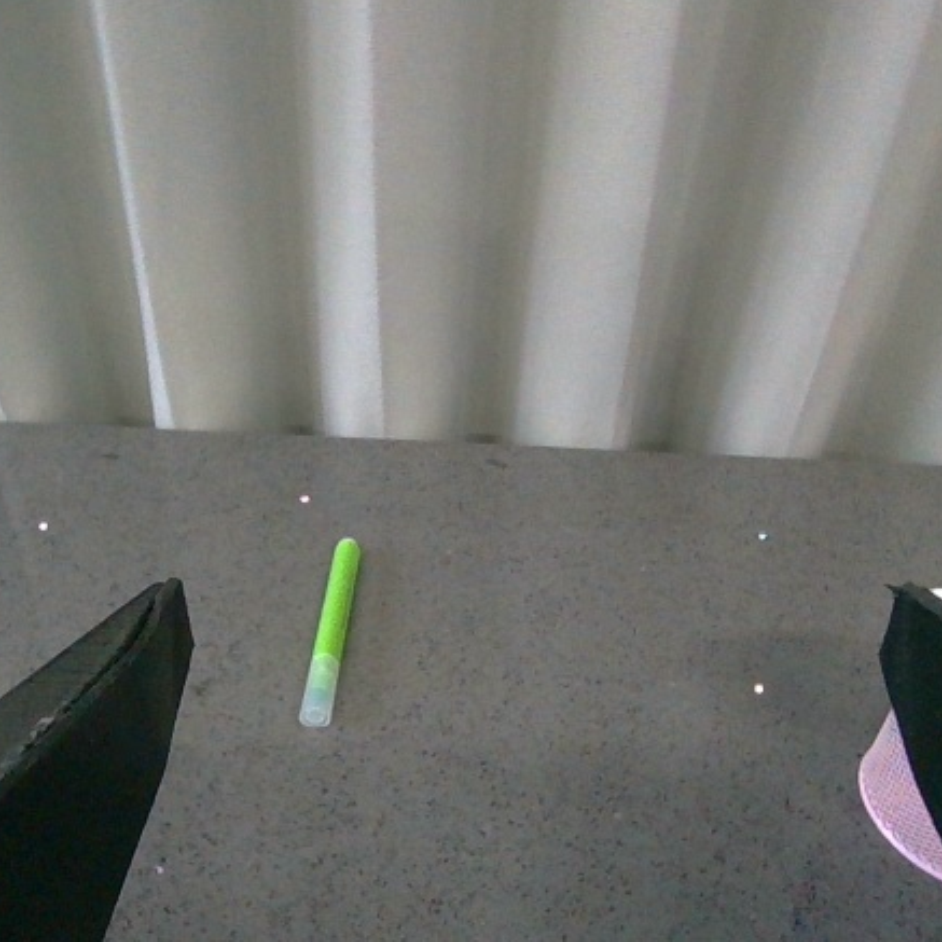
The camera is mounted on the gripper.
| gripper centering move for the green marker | left 75 mm, then down 257 mm |
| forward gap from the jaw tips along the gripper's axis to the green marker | 273 mm |
